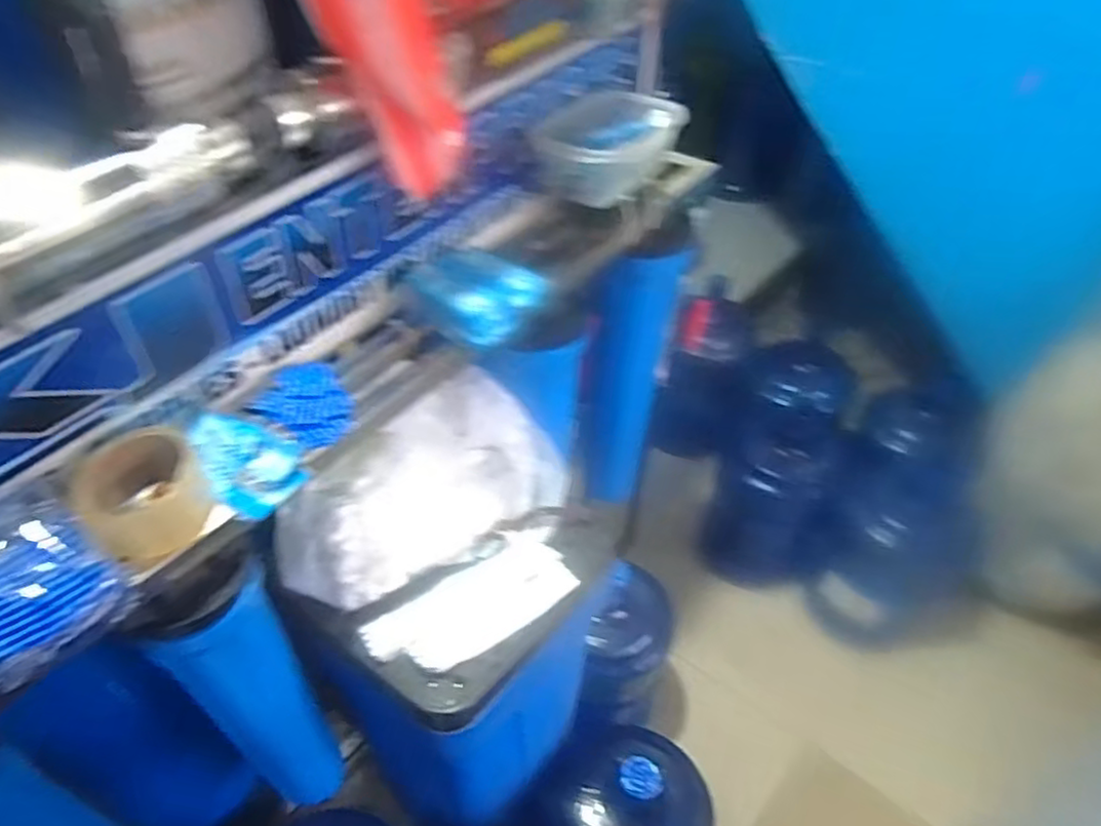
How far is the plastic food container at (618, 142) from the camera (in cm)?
82.2
